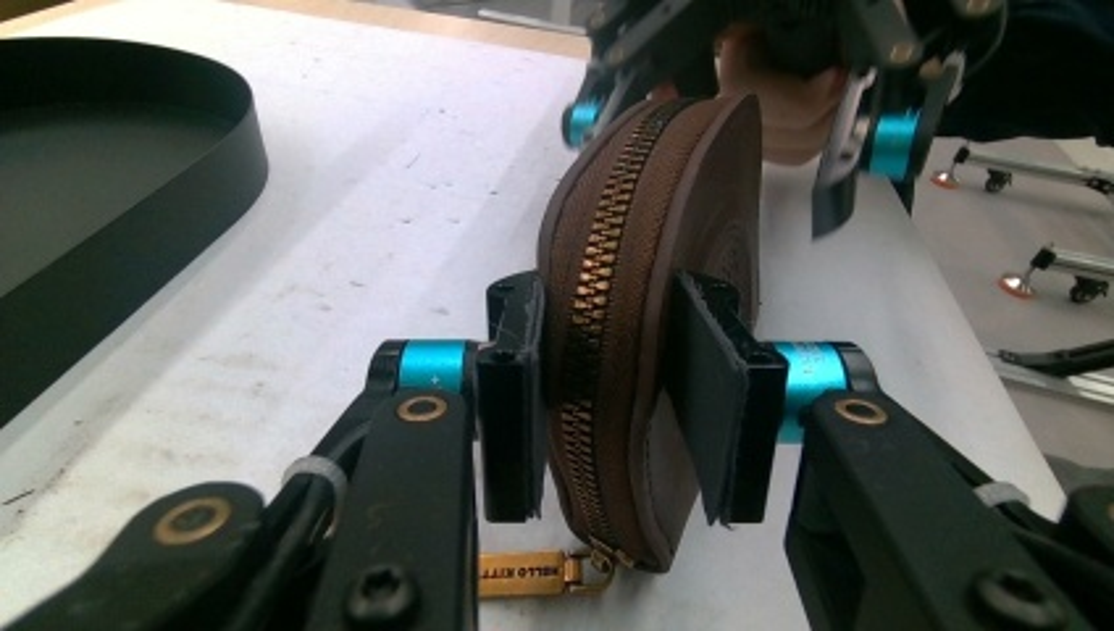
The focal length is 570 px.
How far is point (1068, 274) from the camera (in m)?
1.376
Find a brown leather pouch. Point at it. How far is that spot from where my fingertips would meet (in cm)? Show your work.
Where the fingertips would meet: pixel (609, 347), depth ≈ 11.2 cm
Brown leather pouch: pixel (652, 214), depth ≈ 8.9 cm
Ahead = object depth − fingertip depth = 8.9 − 11.2 = -2.3 cm
Right of the fingertips ≈ 0.5 cm
Down from the fingertips ≈ -2.2 cm
Straight-line distance = √(ahead² + right² + down²) = √((-2.3)² + 0.5² + (-2.2)²) = 3.2 cm
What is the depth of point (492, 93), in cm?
33.5
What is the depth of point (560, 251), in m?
0.091
